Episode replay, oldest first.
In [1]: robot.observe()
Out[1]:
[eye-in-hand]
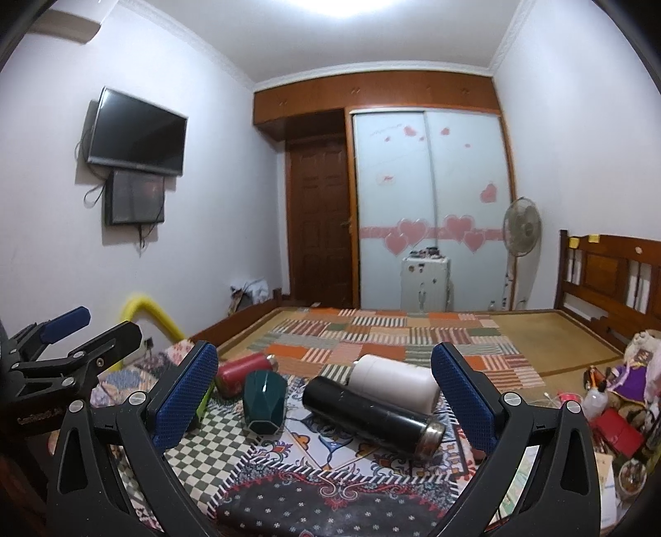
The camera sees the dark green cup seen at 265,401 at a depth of 0.32 m.
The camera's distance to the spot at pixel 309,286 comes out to 3.17 m.
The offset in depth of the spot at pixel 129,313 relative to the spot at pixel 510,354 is 0.29 m.
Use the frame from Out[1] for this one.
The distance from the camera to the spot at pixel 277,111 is 2.26 m.
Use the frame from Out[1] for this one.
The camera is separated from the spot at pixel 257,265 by 2.63 m.
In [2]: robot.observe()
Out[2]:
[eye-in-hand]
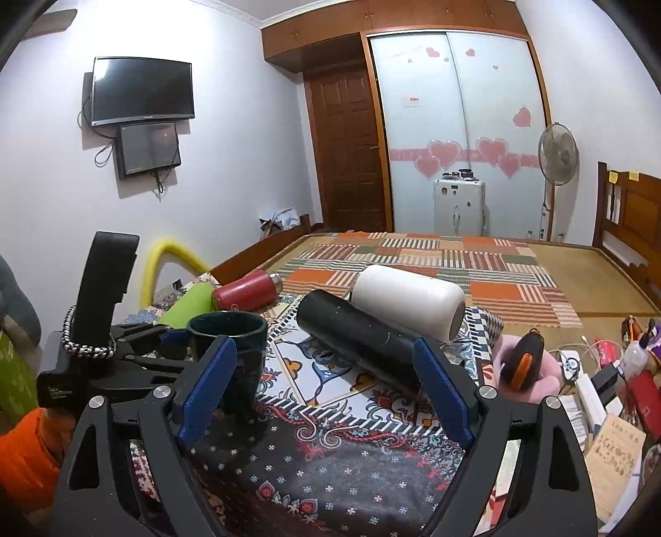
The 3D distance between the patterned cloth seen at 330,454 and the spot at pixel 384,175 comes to 2.16 m.
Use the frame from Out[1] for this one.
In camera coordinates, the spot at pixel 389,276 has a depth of 2.27 m.
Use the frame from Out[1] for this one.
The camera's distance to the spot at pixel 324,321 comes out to 1.38 m.
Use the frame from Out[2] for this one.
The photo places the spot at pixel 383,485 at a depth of 0.15 m.
